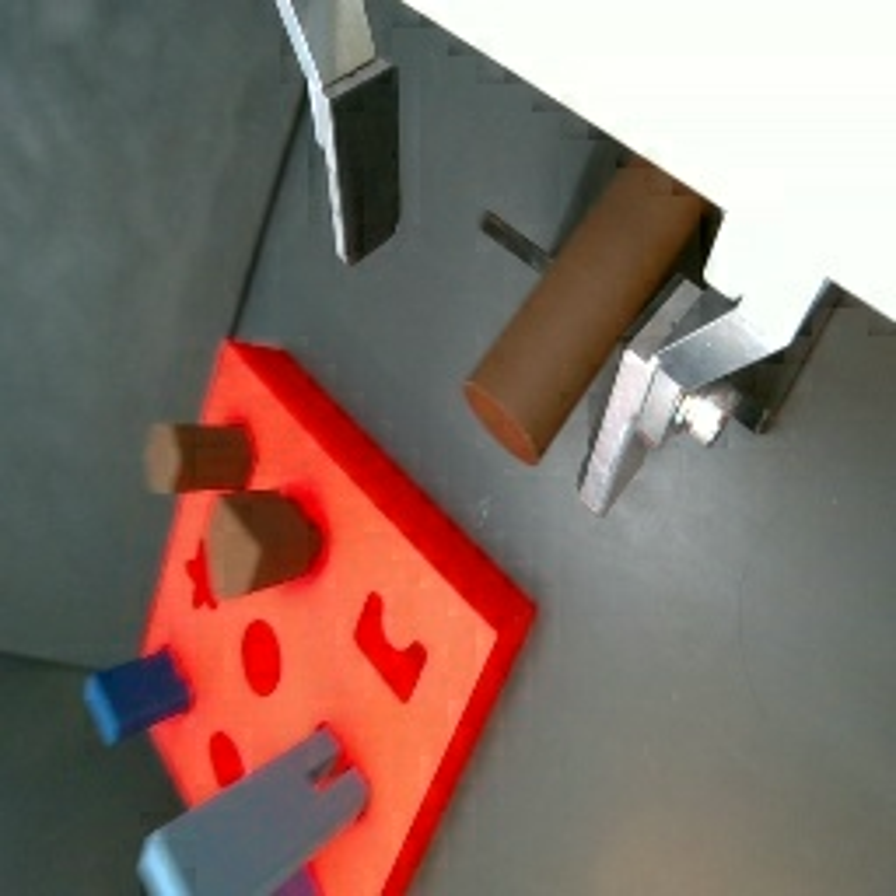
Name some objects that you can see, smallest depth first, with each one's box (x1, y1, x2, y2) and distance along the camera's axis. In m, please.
- brown cylinder: [466, 158, 707, 466]; 0.200 m
- gray notched block: [136, 732, 368, 896]; 0.254 m
- brown cylinder: [206, 490, 322, 598]; 0.275 m
- red shape sorting board: [144, 343, 536, 896]; 0.284 m
- brown cylinder: [144, 424, 252, 494]; 0.303 m
- blue block: [84, 651, 189, 746]; 0.354 m

